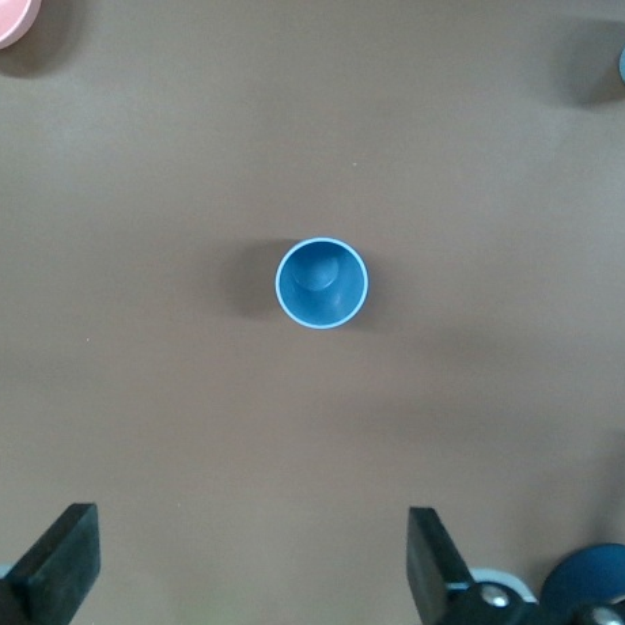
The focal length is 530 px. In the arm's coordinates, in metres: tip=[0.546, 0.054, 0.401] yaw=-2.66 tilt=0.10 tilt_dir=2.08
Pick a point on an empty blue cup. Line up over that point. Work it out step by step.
Empty blue cup: at (319, 284)
Where the gripper would land: (277, 301)
Offset right in the picture ≈ 0.045 m
Offset up in the picture ≈ 0.018 m
Picture right, in the arm's axes = (cos(yaw), sin(yaw)) = (cos(-2.66), sin(-2.66)) = (-0.886, -0.463)
Picture up, in the arm's axes = (-sin(yaw), cos(yaw)) = (0.463, -0.886)
Move = offset right * picture right + offset up * picture up = 0.045 * (-0.886, -0.463) + 0.018 * (0.463, -0.886) = (-0.032, -0.037) m
Target = tip + move = (0.546, 0.054) + (-0.032, -0.037) = (0.514, 0.017) m
Length of the move = sqrt((-0.032)^2 + (-0.037)^2) = 0.049 m
Already lined up (within 0.02 m)? 0.049 >= 0.02, so no
